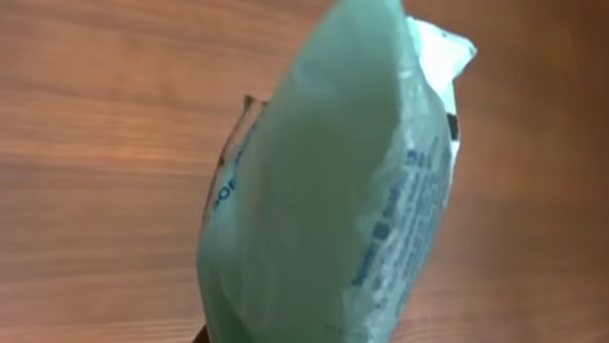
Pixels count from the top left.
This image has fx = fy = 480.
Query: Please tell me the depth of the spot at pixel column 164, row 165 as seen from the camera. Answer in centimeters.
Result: Looks like 37.1 cm.
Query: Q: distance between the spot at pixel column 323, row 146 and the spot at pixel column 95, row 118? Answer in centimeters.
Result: About 31.1 cm apart.
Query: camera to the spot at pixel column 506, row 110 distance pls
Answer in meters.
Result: Roughly 0.606 m from the viewpoint.
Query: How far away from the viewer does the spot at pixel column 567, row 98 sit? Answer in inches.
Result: It's 26.8 in away.
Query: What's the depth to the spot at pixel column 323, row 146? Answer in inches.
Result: I'd say 2.8 in.
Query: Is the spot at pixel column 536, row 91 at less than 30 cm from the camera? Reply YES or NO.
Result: NO.
